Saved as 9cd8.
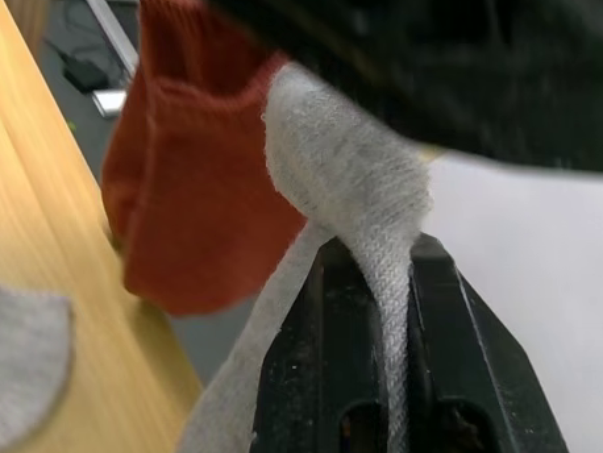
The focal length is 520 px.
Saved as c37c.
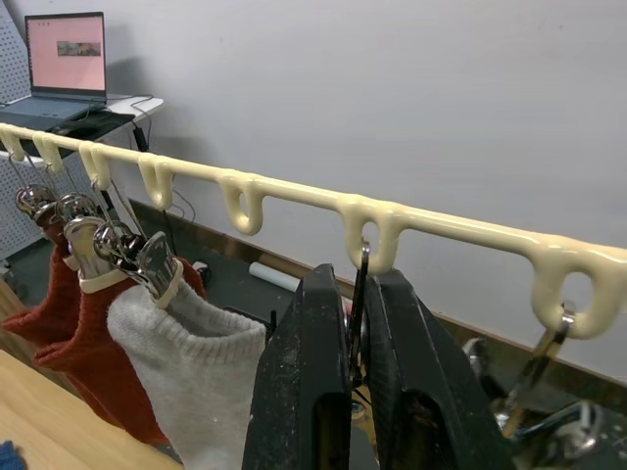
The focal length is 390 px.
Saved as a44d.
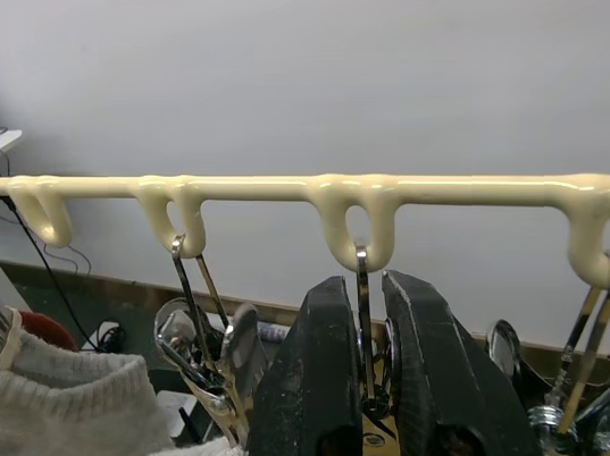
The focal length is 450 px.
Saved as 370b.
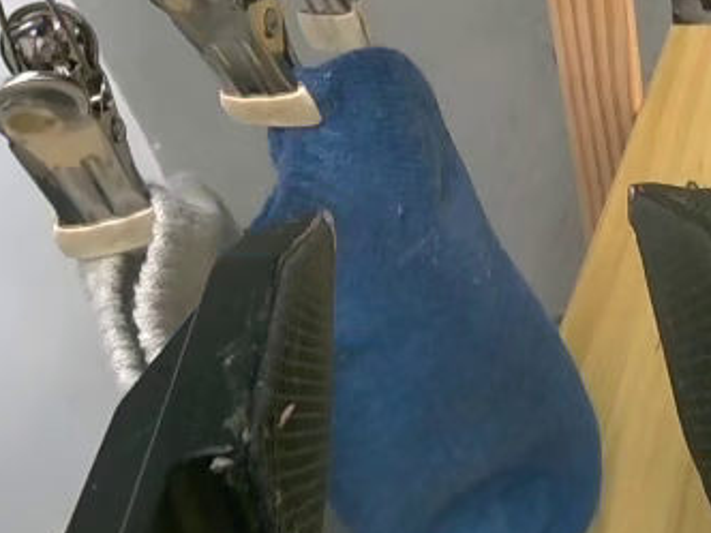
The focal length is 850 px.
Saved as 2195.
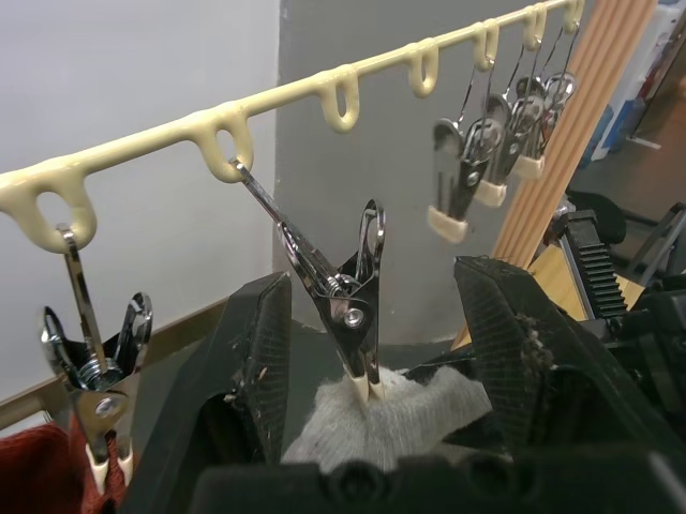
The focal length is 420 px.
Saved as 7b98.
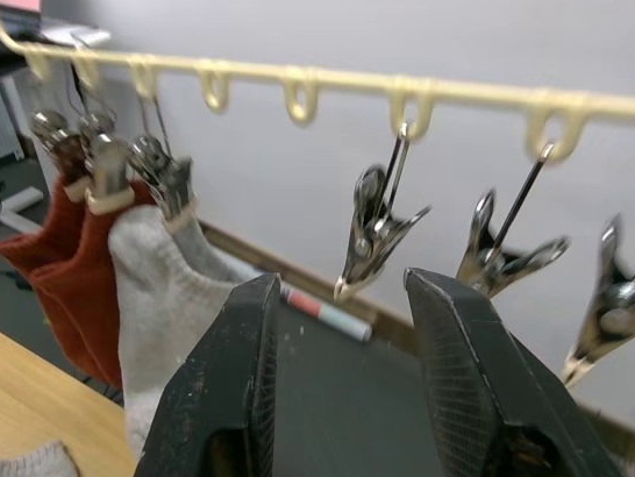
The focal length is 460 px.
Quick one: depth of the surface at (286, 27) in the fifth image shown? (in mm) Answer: Relative to the camera, the surface at (286, 27) in the fifth image shown sits at a depth of 853 mm.
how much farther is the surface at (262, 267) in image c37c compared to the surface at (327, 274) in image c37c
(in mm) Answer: Depth-wise, the surface at (262, 267) in image c37c exceeds the surface at (327, 274) in image c37c by 1165 mm.
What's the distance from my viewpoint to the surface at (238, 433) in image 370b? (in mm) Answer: Along the camera's viewing axis, the surface at (238, 433) in image 370b is 68 mm out.
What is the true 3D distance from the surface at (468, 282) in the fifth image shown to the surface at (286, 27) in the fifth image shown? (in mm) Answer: distance from the surface at (468, 282) in the fifth image shown to the surface at (286, 27) in the fifth image shown is roughly 896 mm
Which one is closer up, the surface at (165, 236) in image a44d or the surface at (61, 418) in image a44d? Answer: Of the surface at (165, 236) in image a44d and the surface at (61, 418) in image a44d, nearest the camera position is the surface at (165, 236) in image a44d.
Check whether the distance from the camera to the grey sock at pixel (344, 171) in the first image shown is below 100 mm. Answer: yes
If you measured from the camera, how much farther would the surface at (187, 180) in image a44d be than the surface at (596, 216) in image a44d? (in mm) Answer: From the camera, the surface at (187, 180) in image a44d is more distant than the surface at (596, 216) in image a44d by 31 mm.
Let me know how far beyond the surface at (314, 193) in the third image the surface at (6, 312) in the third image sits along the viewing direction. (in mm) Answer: Measured from the camera, the surface at (6, 312) in the third image sits behind the surface at (314, 193) in the third image by 94 mm.
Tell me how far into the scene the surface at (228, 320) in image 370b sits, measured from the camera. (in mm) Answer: From the lens, the surface at (228, 320) in image 370b is about 79 mm away.
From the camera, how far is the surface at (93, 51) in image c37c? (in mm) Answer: The image puts the surface at (93, 51) in image c37c at a depth of 1001 mm.
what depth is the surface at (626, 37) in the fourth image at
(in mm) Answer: Measured from the camera, the surface at (626, 37) in the fourth image is 422 mm away.
